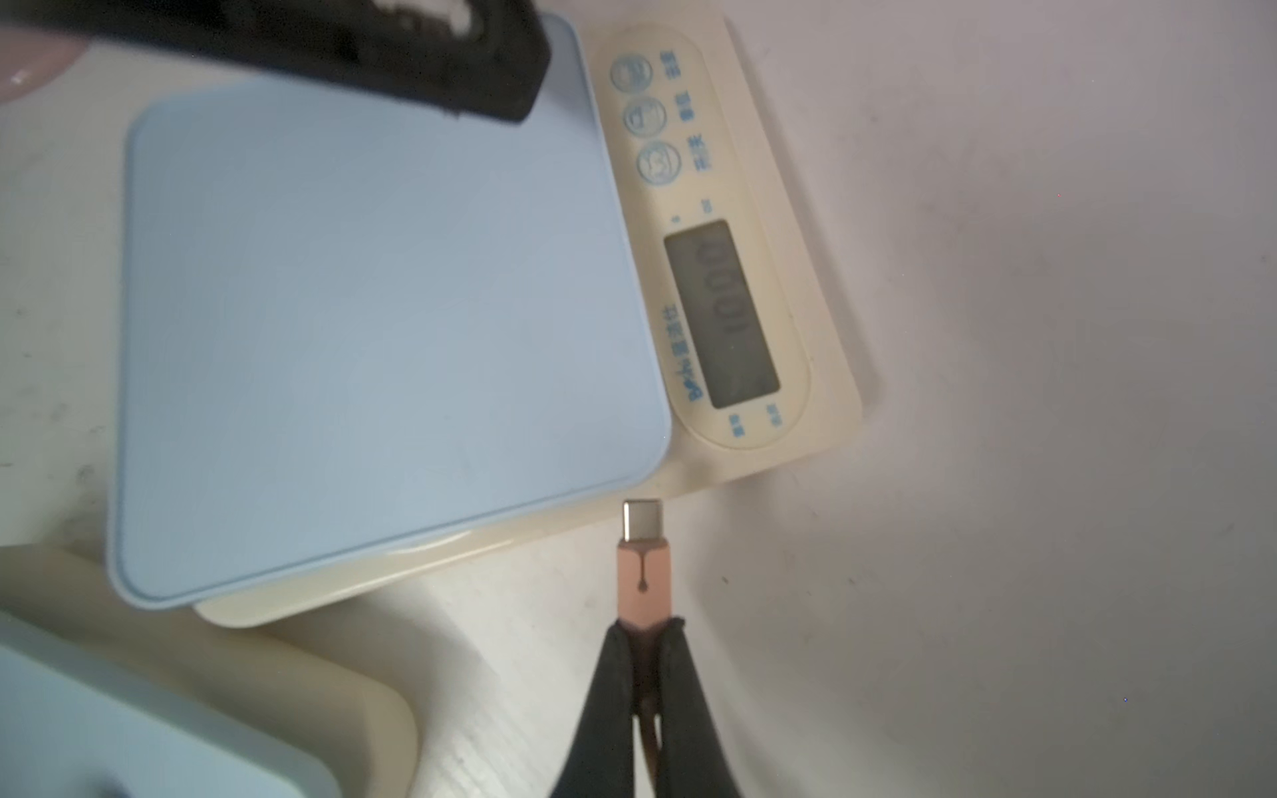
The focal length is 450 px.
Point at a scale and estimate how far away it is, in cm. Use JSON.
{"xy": [765, 400], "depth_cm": 13.3}
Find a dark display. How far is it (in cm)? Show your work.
Position in the image: (715, 297)
Opposite edges: (695, 228), (747, 399)
Size in the image = sqrt((747 - 695)^2 + (399 - 228)^2) = 179 px
Physical size ≈ 5.4 cm
Depth = focal length * physical size / size in the image = 450 * 5.4 / 179 = 13.6 cm
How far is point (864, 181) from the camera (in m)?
0.146
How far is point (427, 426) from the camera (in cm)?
10.2
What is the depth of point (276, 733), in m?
0.098
